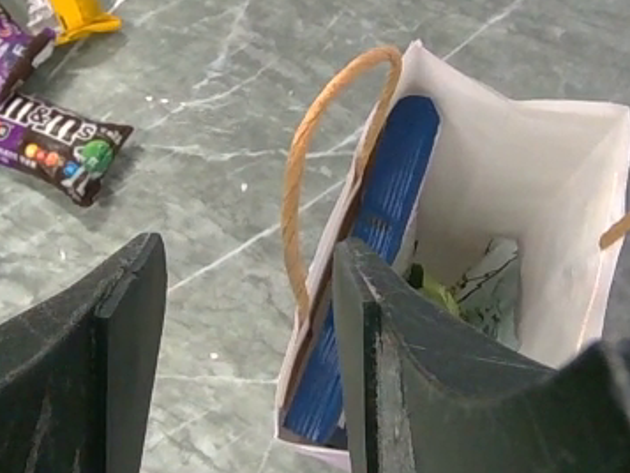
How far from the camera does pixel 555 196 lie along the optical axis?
31.8cm

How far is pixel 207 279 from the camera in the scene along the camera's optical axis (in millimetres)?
434

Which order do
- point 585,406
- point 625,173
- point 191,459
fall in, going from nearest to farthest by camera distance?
point 585,406
point 625,173
point 191,459

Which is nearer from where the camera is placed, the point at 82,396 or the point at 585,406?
the point at 585,406

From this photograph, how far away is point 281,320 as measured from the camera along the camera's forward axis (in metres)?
0.429

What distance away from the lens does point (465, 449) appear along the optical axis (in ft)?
0.211

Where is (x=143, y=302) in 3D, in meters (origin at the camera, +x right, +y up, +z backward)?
(-0.033, -0.012, -0.133)

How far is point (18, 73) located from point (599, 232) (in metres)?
0.365

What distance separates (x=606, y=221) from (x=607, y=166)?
2.3 centimetres

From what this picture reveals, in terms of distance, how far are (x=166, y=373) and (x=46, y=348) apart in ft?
1.134

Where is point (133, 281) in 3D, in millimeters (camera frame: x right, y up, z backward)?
(-32, -8, -120)

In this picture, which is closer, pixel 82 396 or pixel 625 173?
pixel 82 396

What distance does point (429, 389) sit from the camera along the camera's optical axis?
0.076 metres

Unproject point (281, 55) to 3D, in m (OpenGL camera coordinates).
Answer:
(-0.024, 0.127, -0.478)

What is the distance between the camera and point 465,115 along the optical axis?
274mm

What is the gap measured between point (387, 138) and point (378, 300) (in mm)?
173

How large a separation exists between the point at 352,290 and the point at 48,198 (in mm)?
367

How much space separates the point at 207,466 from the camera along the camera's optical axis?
0.405 metres

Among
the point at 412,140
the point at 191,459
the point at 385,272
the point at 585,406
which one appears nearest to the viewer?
the point at 585,406

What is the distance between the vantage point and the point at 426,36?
1.592 feet

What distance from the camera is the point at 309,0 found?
0.491 meters

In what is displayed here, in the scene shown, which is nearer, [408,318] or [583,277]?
[408,318]

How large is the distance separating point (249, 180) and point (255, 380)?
4.94 inches
